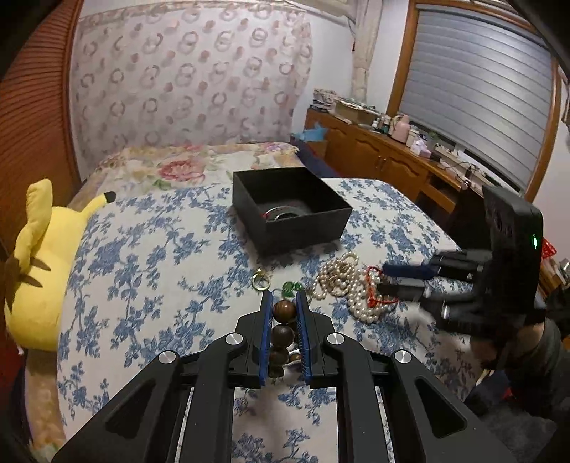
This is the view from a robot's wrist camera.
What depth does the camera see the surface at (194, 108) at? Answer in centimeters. 160.0 cm.
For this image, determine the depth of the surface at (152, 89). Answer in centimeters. 127.9 cm.
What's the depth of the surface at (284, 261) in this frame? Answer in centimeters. 27.0 cm.
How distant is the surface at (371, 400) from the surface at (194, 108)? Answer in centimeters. 217.2 cm.
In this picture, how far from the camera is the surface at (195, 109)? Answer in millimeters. 1611 mm.
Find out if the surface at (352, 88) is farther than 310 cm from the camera No.
